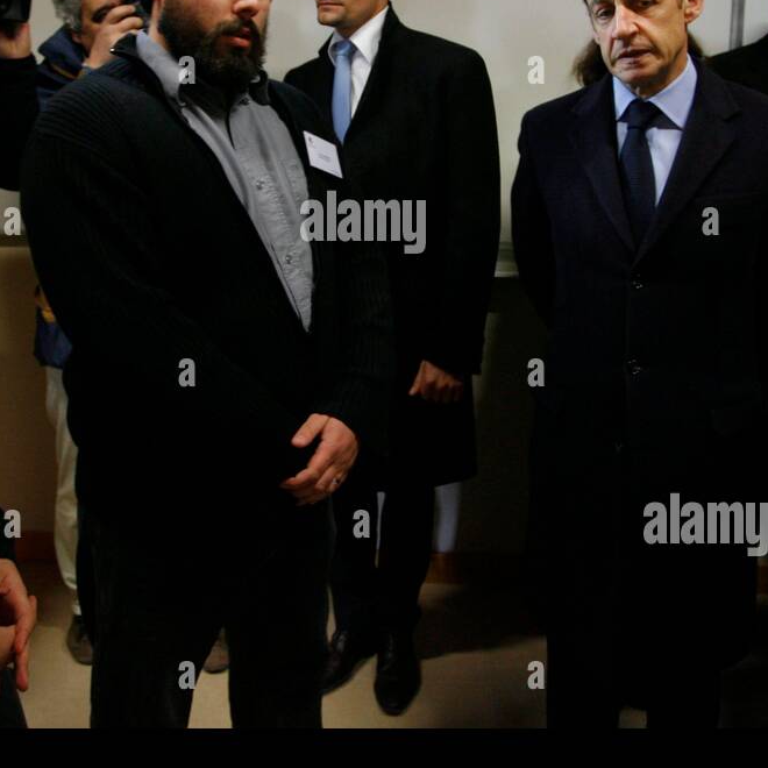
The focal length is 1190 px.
please estimate depth for the black trousers at [201, 602]
Use a full sentence.
The camera sees the black trousers at [201, 602] at a depth of 163 centimetres.
What depth does the camera see the spot at pixel [460, 173] at? Use a full sentence.
The distance between the lens and the spot at pixel [460, 173] is 243 centimetres.
What's the distance between the black trousers at [201, 602] and the spot at pixel [460, 173]? Use a full sentence.
The 3D distance between the black trousers at [201, 602] and the spot at pixel [460, 173] comes to 111 centimetres.
Camera distance of the spot at pixel [296, 41]? Use a full sentence.
The spot at pixel [296, 41] is at a depth of 285 centimetres.
